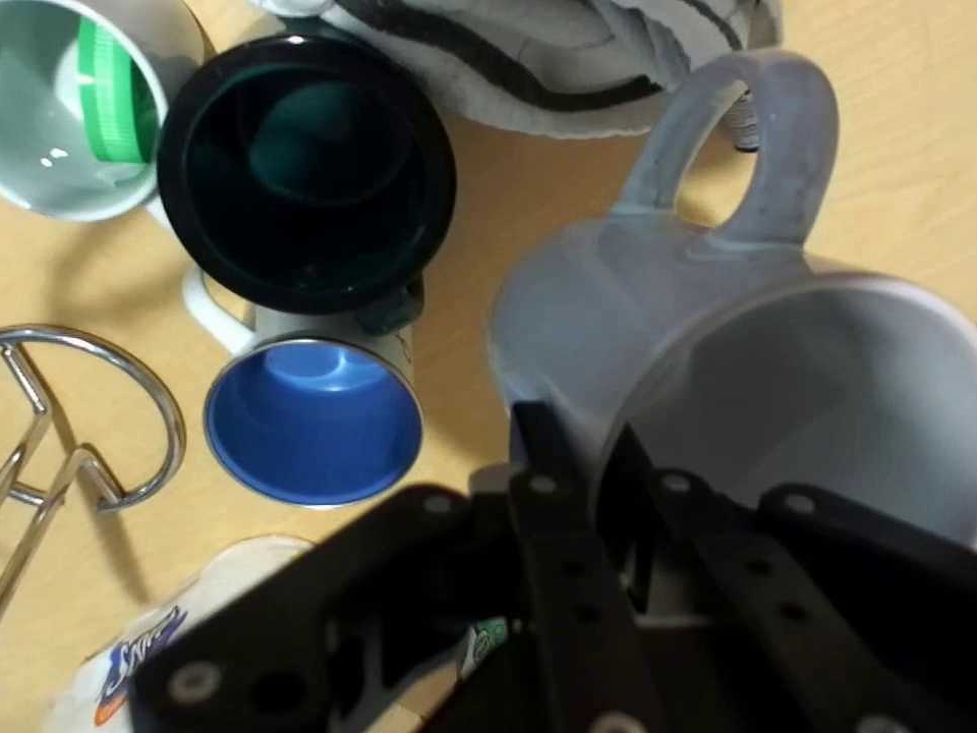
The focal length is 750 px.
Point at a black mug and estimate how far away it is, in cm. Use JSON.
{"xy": [305, 173], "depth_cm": 32.4}
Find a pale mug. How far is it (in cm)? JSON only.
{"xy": [16, 142], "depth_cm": 27.0}
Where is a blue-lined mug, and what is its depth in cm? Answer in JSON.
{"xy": [317, 427], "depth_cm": 39.1}
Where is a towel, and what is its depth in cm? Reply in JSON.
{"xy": [525, 46], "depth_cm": 27.7}
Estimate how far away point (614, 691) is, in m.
0.074
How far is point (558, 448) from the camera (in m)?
0.144
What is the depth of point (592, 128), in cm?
28.7
